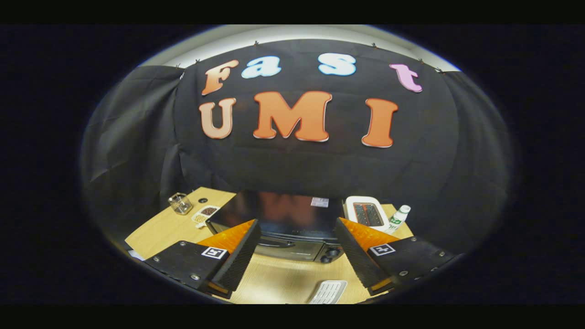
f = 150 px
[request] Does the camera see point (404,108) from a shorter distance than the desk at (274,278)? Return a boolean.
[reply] false
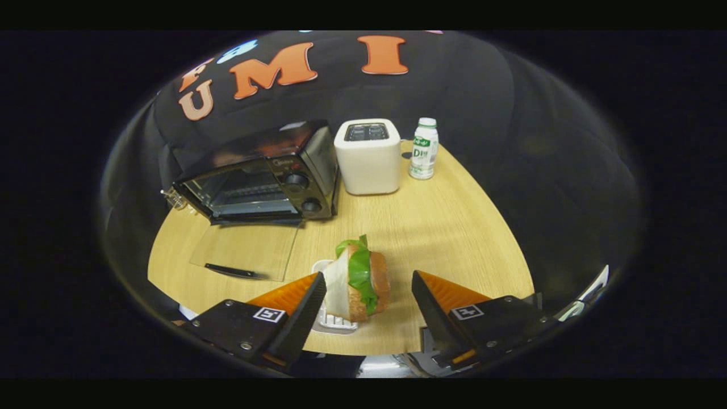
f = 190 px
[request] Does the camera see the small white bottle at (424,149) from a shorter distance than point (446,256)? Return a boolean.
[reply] false
